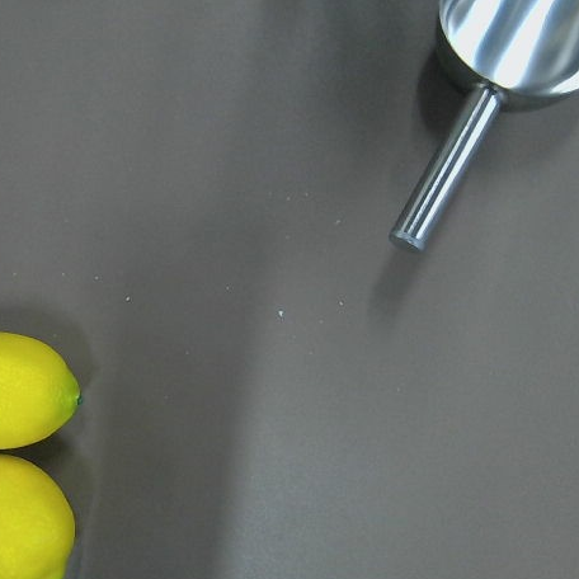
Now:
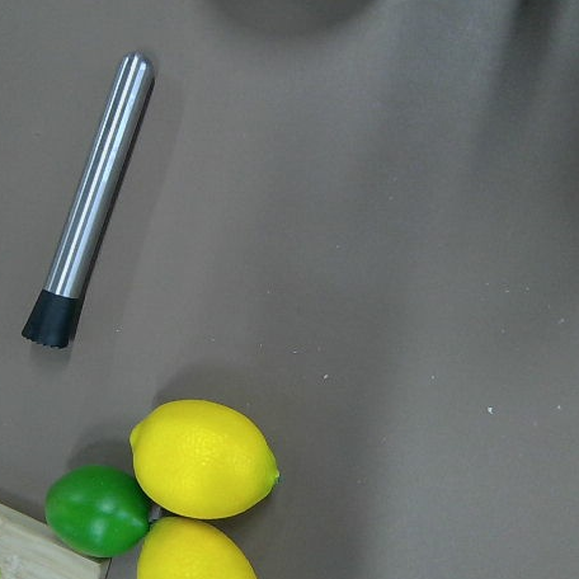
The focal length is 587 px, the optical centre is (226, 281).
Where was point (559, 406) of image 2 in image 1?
[341, 303]
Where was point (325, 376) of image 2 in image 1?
[128, 298]
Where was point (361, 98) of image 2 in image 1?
[142, 20]
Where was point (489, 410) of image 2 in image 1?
[279, 314]
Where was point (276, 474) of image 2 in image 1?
[75, 395]
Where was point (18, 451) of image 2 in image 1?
out of view
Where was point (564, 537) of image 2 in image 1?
[354, 424]
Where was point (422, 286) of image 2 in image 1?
[212, 201]
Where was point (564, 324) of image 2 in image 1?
[341, 225]
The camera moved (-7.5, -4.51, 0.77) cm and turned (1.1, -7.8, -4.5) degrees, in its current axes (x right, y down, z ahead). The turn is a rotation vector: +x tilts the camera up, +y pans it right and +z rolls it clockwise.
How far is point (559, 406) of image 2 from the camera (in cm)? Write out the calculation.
In image 1: (341, 303)
Lens distortion: small
Corrected for the turn = (341, 303) rotated by (-1.1, 7.8, 4.5) degrees = (424, 328)
Parallax in x = 424 - 559 = -135 px
Pixels from centre = 424 - 226 = 198 px
Depth = (focal length * move right - pixels from centre * move ahead) / parallax = (587 * (-7.5) - 198 * 0.77) / (-135) = (-4402.5 - 152.46) / (-135) = -4554.96 / (-135) = 33.7 cm
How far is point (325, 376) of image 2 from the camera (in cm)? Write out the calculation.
In image 1: (128, 298)
Lens distortion: small
Corrected for the turn = (128, 298) rotated by (-1.1, 7.8, 4.5) degrees = (207, 304)
Parallax in x = 207 - 325 = -118 px
Pixels from centre = 207 - 226 = -19 px
Depth = (focal length * move right - pixels from centre * move ahead) / parallax = (587 * (-7.5) - (-19) * 0.77) / (-118) = (-4402.5 - (-14.63)) / (-118) = -4387.87 / (-118) = 37.2 cm
